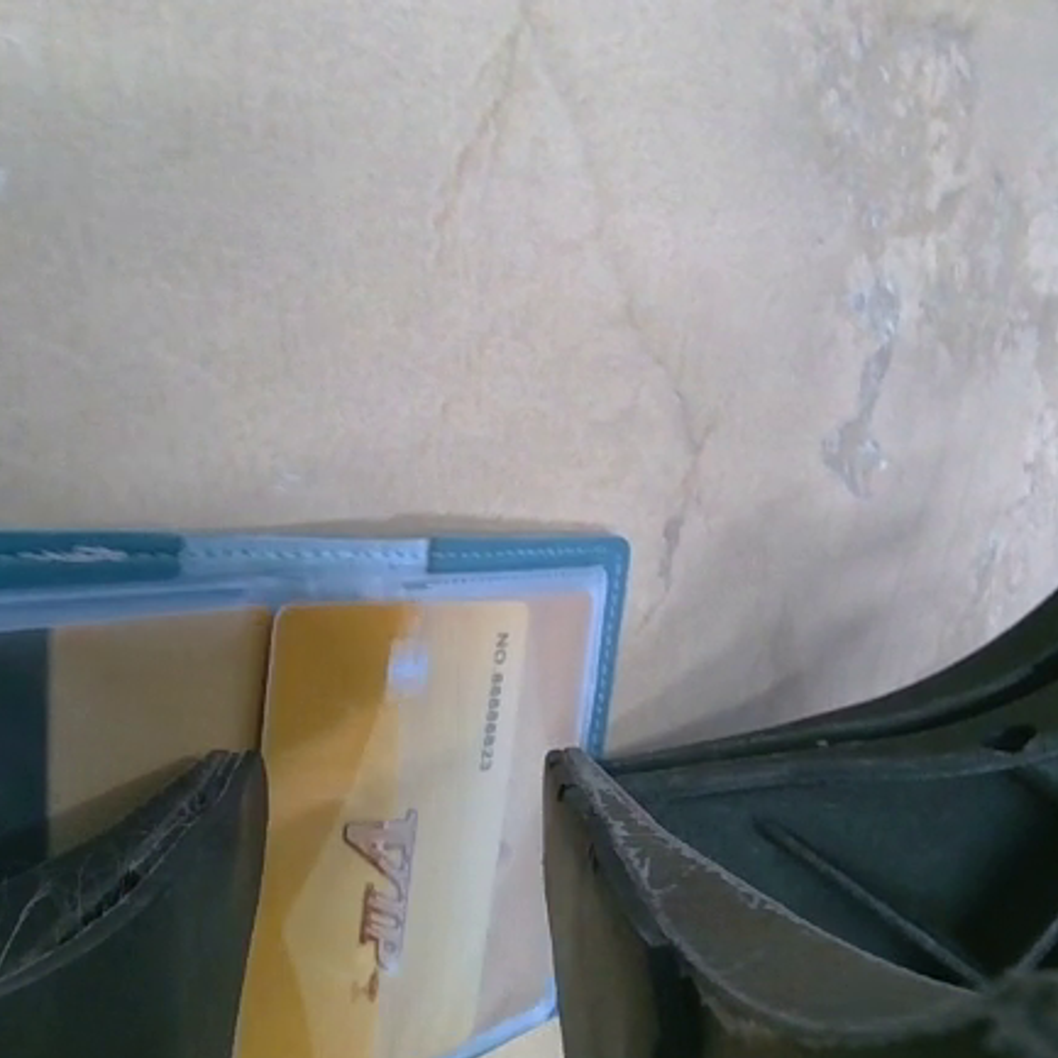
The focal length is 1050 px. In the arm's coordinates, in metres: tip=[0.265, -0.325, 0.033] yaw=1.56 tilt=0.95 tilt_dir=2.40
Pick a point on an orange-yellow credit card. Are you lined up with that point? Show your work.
Orange-yellow credit card: pixel (397, 673)
Going straight down, the gripper lands at: (307, 737)
Error right in the image ≈ 0.018 m
Error up in the image ≈ 0.008 m
Image right, in the arm's axes = (cos(yaw), sin(yaw)) = (cos(1.56), sin(1.56)) = (0.011, 1.000)
Image up, in the arm's axes = (-sin(yaw), cos(yaw)) = (-1.000, 0.011)
Move = error right × image right + error up × image up = 0.018 × (0.011, 1.000) + 0.008 × (-1.000, 0.011) = (-0.008, 0.018) m
Goal = tip + move = (0.265, -0.325) + (-0.008, 0.018) = (0.257, -0.307) m
Length of the move = √((-0.008)² + 0.018²) = 0.01970 m
Lined up (within 0.02 m)? 0.01970 < 0.02, so yes
